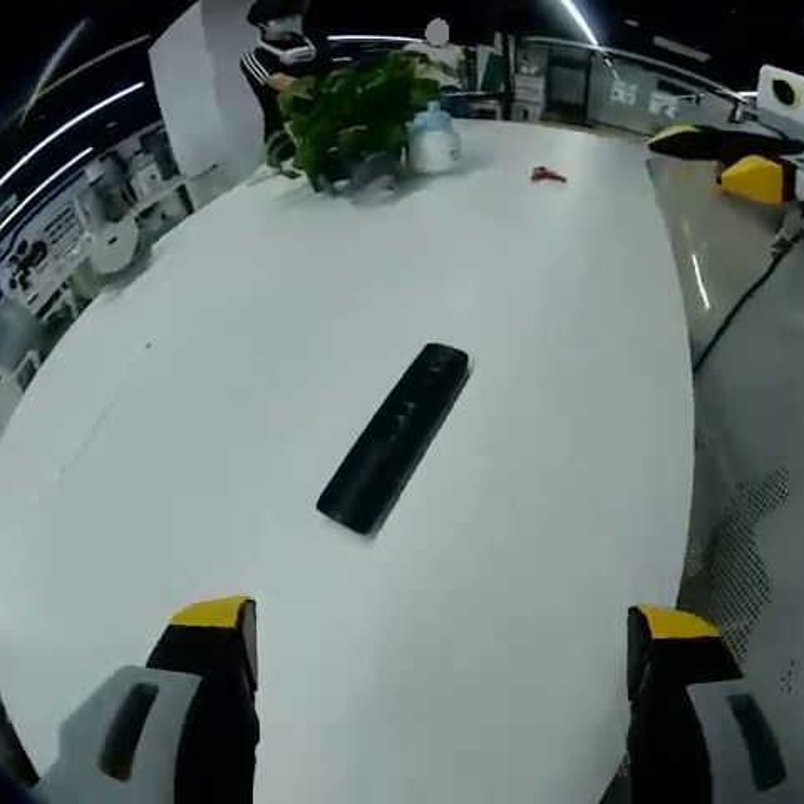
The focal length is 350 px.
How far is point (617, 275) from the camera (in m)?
0.34
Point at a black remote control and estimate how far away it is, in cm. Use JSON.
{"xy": [357, 498], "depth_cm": 20.6}
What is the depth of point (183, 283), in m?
0.42
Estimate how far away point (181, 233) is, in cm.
58.4
